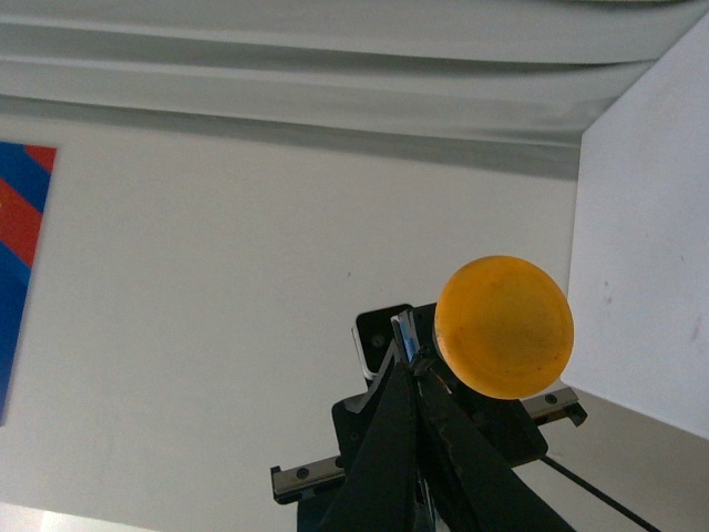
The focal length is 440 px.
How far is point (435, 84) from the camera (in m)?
0.665
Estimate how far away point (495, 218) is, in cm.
84.4
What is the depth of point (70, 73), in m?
0.755
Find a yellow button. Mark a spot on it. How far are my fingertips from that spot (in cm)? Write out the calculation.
Where the fingertips would meet: at (389, 370), depth ≈ 10.0 cm
Yellow button: at (503, 313), depth ≈ 10.7 cm
Forward = object depth - fingertip depth = 10.7 - 10.0 = 0.7 cm
Right of the fingertips ≈ 2.8 cm
Down from the fingertips ≈ -1.2 cm
Straight-line distance = √(forward² + right² + down²) = √(0.7² + 2.8² + (-1.2)²) = 3.1 cm
